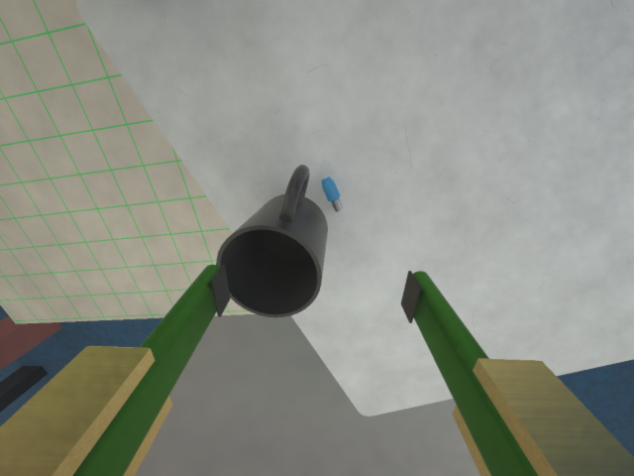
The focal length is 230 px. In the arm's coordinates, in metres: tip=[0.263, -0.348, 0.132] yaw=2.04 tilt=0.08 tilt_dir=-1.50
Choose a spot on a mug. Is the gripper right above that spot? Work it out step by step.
Mug: pixel (274, 257)
Where the gripper would land: (326, 218)
Offset right in the image ~ -0.054 m
Offset up in the image ~ -0.045 m
Image right, in the arm's axes = (cos(yaw), sin(yaw)) = (cos(2.04), sin(2.04)) = (-0.452, 0.892)
Image up, in the arm's axes = (-sin(yaw), cos(yaw)) = (-0.892, -0.452)
Move = offset right * image right + offset up * image up = -0.054 * (-0.452, 0.892) + (-0.045) * (-0.892, -0.452) = (0.065, -0.028) m
Target = tip + move = (0.263, -0.348) + (0.065, -0.028) = (0.328, -0.376) m
Length of the move = sqrt(0.065**2 + (-0.028)**2) = 0.071 m
Lined up (within 0.02 m)? 0.071 >= 0.02, so no
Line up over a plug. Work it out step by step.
Plug: pixel (332, 193)
Where the gripper would land: (326, 218)
Offset right in the image ~ 0.006 m
Offset up in the image ~ 0.029 m
Image right, in the arm's axes = (cos(yaw), sin(yaw)) = (cos(2.04), sin(2.04)) = (-0.452, 0.892)
Image up, in the arm's axes = (-sin(yaw), cos(yaw)) = (-0.892, -0.452)
Move = offset right * image right + offset up * image up = 0.006 * (-0.452, 0.892) + 0.029 * (-0.892, -0.452) = (-0.029, -0.008) m
Target = tip + move = (0.263, -0.348) + (-0.029, -0.008) = (0.234, -0.356) m
Length of the move = sqrt((-0.029)**2 + (-0.008)**2) = 0.030 m
Lined up before moving (within 0.02 m)? 0.030 >= 0.02, so no
